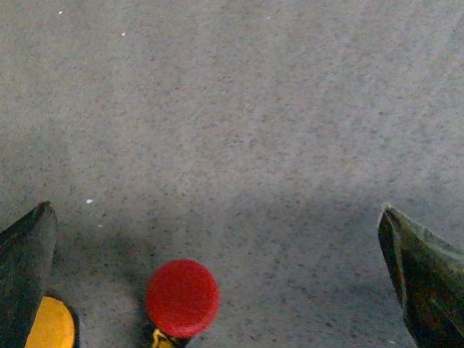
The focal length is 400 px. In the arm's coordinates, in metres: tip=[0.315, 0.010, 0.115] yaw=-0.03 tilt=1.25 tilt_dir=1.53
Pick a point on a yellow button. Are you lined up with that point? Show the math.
Yellow button: pixel (50, 334)
Going straight down, the gripper lands at: (182, 341)
Offset right in the picture ≈ -0.063 m
Offset up in the picture ≈ 0.003 m
Picture right, in the arm's axes = (cos(yaw), sin(yaw)) = (cos(-0.03), sin(-0.03)) = (1.000, -0.030)
Picture up, in the arm's axes = (-sin(yaw), cos(yaw)) = (0.030, 1.000)
Move = offset right × picture right + offset up × picture up = -0.063 × (1.000, -0.030) + 0.003 × (0.030, 1.000) = (-0.063, 0.005) m
New position = tip + move = (0.315, 0.010) + (-0.063, 0.005) = (0.252, 0.015) m
Distance to move = √((-0.063)² + 0.005²) = 0.063 m
Lined up (within 0.02 m)? 0.063 ≥ 0.02, so no
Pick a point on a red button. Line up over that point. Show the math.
Red button: pixel (182, 296)
Going straight down, the gripper lands at: (182, 341)
Offset right in the picture ≈ 0.000 m
Offset up in the picture ≈ 0.020 m
Picture right, in the arm's axes = (cos(yaw), sin(yaw)) = (cos(-0.03), sin(-0.03)) = (1.000, -0.030)
Picture up, in the arm's axes = (-sin(yaw), cos(yaw)) = (0.030, 1.000)
Move = offset right × picture right + offset up × picture up = 0.000 × (1.000, -0.030) + 0.020 × (0.030, 1.000) = (0.001, 0.020) m
New position = tip + move = (0.315, 0.010) + (0.001, 0.020) = (0.316, 0.030) m
Distance to move = √(0.001² + 0.020²) = 0.02002 m
Lined up before the move (within 0.02 m)? 0.02002 ≥ 0.02, so no
